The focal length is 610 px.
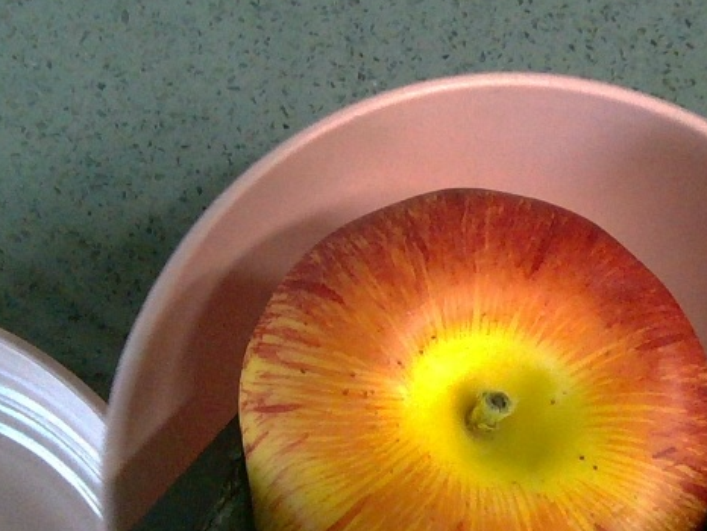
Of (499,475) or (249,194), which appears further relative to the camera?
(249,194)

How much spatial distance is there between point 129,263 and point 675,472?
0.140m

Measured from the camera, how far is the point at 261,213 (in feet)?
0.338

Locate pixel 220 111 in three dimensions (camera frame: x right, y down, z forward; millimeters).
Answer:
(-39, -45, 183)

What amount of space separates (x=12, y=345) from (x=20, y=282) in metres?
0.041

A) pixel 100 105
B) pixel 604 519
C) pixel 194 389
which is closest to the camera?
pixel 604 519

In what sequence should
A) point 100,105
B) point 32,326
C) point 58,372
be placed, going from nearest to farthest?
1. point 58,372
2. point 32,326
3. point 100,105

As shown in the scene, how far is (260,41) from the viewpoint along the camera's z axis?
19.3 centimetres

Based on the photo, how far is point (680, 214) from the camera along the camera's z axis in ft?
0.366

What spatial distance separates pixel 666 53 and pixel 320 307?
0.537ft

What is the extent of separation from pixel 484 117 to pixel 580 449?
0.217 feet

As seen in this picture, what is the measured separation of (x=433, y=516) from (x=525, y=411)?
0.017m

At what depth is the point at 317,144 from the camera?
10.4 centimetres

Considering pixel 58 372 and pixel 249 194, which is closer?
pixel 249 194

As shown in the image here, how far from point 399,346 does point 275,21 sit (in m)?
0.151

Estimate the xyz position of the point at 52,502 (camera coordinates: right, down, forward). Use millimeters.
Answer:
(-66, 52, 136)

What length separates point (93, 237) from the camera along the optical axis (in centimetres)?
16.9

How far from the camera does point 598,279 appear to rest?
77 millimetres

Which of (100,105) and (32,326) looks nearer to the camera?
(32,326)

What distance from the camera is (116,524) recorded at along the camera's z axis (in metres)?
0.085

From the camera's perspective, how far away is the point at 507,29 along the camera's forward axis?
0.627 ft

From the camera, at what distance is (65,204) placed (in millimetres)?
174

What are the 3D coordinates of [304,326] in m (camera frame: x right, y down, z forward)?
(-0.006, 0.008, 0.078)
